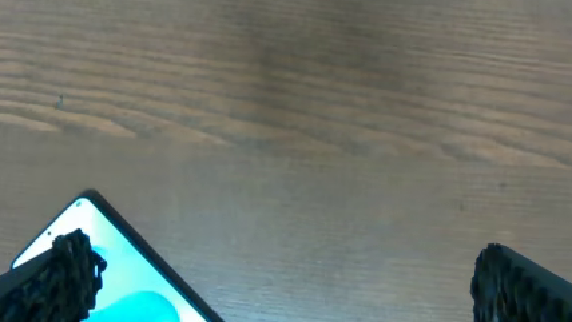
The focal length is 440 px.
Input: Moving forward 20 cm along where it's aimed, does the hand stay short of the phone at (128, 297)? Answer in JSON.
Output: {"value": false}
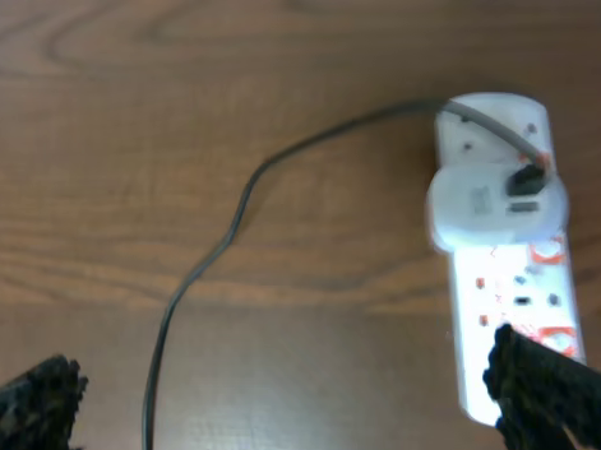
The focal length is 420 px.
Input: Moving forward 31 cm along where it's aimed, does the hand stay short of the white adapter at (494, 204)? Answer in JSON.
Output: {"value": false}
